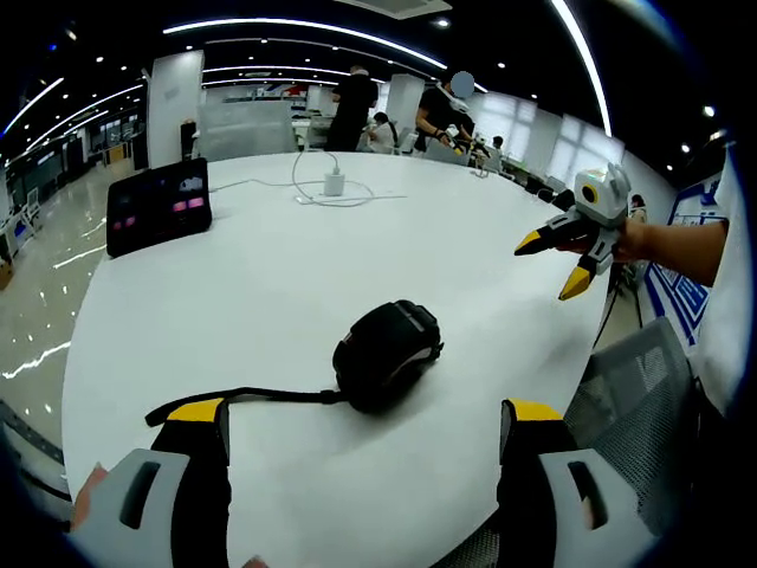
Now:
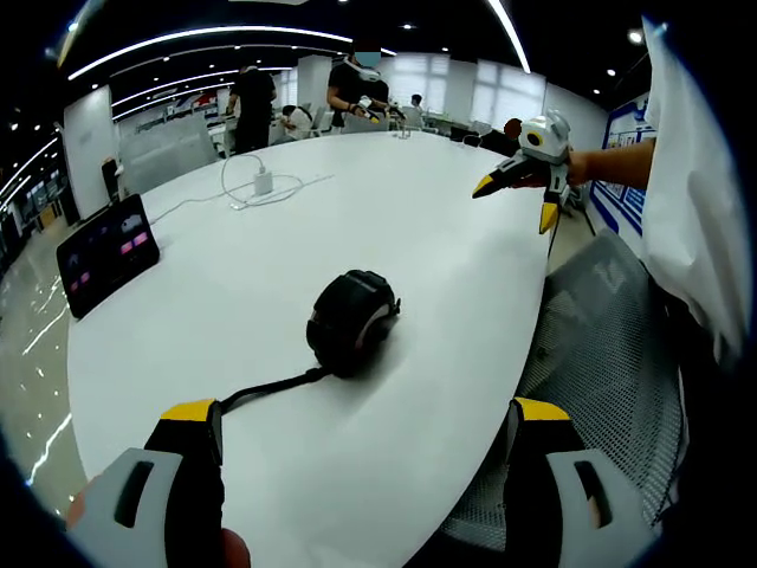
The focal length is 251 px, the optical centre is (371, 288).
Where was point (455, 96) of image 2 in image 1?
[537, 147]
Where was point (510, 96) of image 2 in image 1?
[588, 158]
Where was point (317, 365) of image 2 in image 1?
[335, 387]
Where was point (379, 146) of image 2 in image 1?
[455, 179]
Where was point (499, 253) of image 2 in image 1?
[552, 319]
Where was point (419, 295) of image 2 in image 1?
[463, 343]
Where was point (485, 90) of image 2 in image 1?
[566, 147]
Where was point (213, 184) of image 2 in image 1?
[284, 172]
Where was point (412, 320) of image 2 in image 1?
[448, 368]
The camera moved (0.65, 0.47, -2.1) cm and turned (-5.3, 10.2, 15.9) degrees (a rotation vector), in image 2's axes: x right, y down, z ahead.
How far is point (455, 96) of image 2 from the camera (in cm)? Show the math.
In image 1: (537, 147)
Lens distortion: too large to triangulate
Depth ≈ 428.4 cm
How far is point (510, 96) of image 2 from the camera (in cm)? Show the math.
In image 1: (588, 158)
Lens distortion: too large to triangulate
Depth ≈ 351.8 cm
